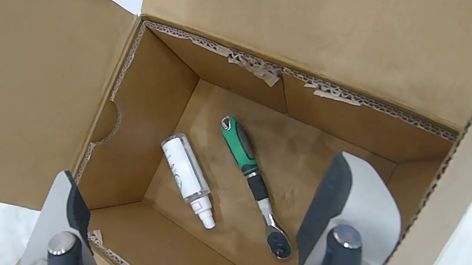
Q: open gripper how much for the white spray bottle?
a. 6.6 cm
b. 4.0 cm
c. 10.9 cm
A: b.
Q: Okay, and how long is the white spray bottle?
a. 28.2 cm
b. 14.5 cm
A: b.
